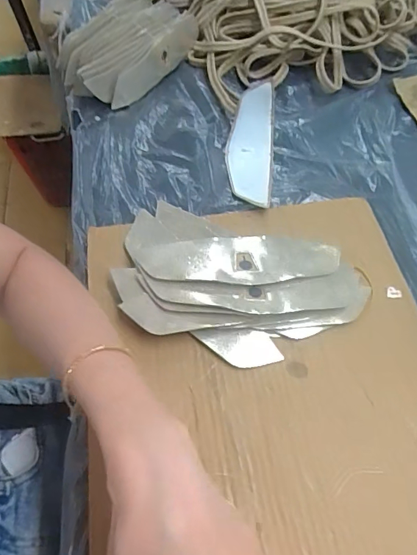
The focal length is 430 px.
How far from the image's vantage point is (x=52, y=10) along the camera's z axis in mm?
691

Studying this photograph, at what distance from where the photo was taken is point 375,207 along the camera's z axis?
0.445 m

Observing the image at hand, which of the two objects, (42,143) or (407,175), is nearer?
(407,175)

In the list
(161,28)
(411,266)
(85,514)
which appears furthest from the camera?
(161,28)

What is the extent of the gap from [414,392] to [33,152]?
1.126 m

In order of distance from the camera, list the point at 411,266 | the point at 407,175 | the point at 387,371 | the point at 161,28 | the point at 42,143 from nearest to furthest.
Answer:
1. the point at 387,371
2. the point at 411,266
3. the point at 407,175
4. the point at 161,28
5. the point at 42,143

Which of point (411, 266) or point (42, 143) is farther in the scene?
point (42, 143)

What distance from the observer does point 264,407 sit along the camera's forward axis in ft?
1.124

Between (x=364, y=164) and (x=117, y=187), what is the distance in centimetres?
26.9

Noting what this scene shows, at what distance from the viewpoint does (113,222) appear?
1.444ft

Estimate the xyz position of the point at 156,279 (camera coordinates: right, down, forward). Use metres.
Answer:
(-0.044, 0.001, 0.370)

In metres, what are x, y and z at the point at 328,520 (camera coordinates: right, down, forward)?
(0.082, 0.166, 0.302)

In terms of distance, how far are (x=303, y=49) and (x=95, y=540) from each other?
55.2 cm

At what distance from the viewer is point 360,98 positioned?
20.60 inches

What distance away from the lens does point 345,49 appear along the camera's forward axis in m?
0.529

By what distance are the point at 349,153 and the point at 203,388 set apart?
1.021ft

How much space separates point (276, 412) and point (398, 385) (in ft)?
0.334

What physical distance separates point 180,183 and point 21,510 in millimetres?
339

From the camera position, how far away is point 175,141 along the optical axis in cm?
49.8

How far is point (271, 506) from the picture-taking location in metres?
0.307

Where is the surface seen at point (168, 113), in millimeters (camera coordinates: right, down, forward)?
(-48, -199, 522)

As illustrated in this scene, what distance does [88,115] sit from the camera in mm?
519

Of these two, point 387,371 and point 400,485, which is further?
point 387,371
